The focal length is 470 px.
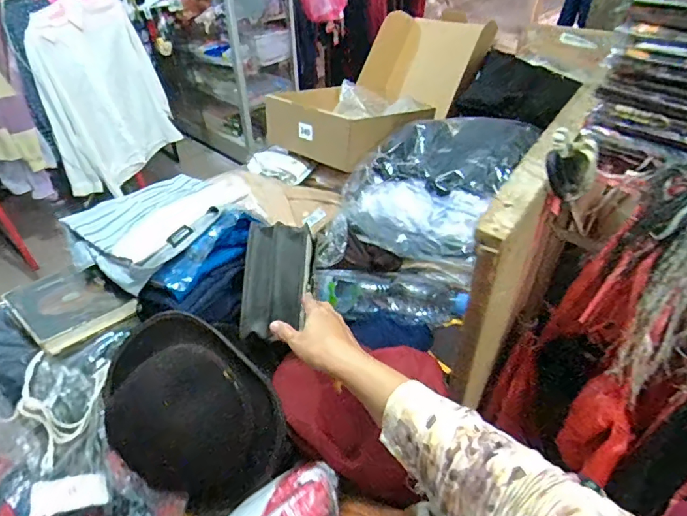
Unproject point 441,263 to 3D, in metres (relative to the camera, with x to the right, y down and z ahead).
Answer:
(0.163, 0.009, 0.775)

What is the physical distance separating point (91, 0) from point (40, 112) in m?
0.473

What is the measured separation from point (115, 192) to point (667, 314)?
6.859ft

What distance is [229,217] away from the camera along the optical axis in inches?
29.78

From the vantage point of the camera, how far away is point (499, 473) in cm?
38.3

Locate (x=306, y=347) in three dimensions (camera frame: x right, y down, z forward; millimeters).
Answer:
(-40, 98, 516)

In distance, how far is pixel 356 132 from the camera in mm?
852

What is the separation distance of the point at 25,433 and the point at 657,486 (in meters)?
0.844

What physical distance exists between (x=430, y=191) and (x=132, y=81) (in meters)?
1.700

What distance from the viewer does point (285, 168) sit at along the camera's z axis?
1010 millimetres

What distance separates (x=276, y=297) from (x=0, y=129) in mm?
1656

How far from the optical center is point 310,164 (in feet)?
3.263

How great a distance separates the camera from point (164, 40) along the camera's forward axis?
2475mm

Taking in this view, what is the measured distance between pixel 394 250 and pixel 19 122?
167.3cm

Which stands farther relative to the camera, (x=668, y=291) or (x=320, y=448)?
(x=320, y=448)

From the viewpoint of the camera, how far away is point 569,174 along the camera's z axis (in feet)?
1.877

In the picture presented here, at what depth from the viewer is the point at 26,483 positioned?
0.566 metres

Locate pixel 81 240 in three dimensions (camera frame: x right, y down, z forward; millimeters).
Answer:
(-457, -31, 829)

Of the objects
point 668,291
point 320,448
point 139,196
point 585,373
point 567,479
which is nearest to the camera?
point 567,479

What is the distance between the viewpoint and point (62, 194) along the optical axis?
6.588ft

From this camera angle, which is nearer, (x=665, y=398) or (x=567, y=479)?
(x=567, y=479)

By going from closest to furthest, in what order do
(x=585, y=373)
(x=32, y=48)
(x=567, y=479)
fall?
(x=567, y=479), (x=585, y=373), (x=32, y=48)

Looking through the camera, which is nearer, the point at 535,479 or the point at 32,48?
the point at 535,479
